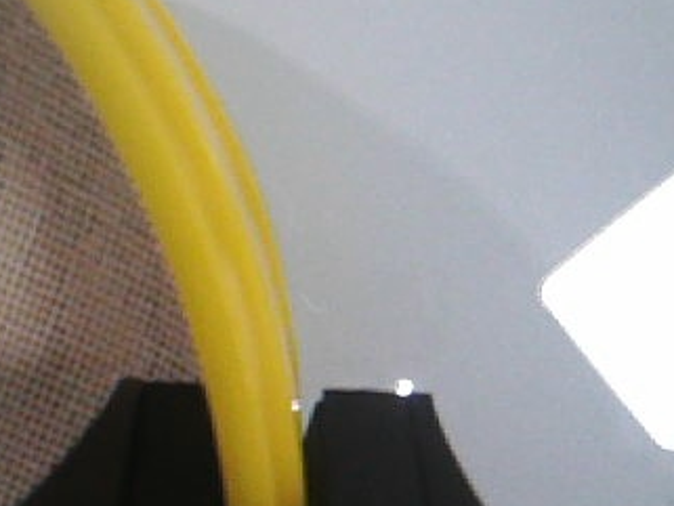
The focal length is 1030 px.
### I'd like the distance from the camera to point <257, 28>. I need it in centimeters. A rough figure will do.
Around 23 cm.

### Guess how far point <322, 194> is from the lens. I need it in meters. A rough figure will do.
Around 0.24 m.

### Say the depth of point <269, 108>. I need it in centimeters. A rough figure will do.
Around 23 cm.

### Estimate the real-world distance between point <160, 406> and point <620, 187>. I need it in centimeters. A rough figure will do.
Around 16 cm.

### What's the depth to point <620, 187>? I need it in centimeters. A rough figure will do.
Around 24 cm.

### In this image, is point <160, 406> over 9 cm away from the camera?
Yes.

